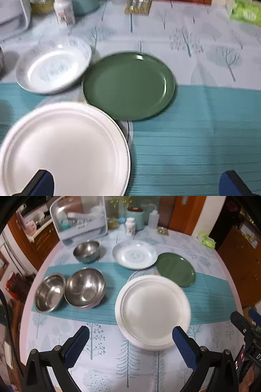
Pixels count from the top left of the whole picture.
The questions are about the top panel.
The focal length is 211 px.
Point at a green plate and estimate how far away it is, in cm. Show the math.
Position in the image: (129, 86)
Edge pixels: (82, 86), (177, 86)
Size in the image = 177 - 82 = 95 px
Actual size ≈ 18.2 cm
Depth = focal length × actual size / size in the image = 211 × 18.2 / 95 = 40.4 cm
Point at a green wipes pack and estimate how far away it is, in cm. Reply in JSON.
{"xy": [246, 9], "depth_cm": 56.3}
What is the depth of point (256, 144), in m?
0.341
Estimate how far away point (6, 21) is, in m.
0.477
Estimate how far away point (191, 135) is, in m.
0.354
